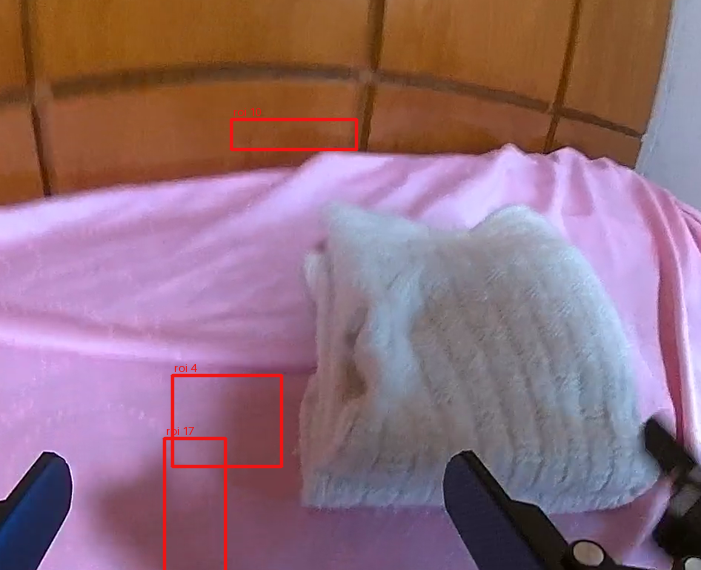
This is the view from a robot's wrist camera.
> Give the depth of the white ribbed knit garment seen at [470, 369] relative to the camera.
Approximately 22.1cm.
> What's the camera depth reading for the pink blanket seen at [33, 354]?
Estimated at 24.6cm.
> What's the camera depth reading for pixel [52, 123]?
38.4cm, roughly.
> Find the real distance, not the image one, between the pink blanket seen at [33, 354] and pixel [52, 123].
Looks like 27.9cm.
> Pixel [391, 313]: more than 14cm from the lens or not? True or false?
true
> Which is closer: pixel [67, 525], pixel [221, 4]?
Should be pixel [67, 525].
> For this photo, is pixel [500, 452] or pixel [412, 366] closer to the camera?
Pixel [500, 452] is the nearer one.
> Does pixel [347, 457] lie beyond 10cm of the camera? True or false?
true
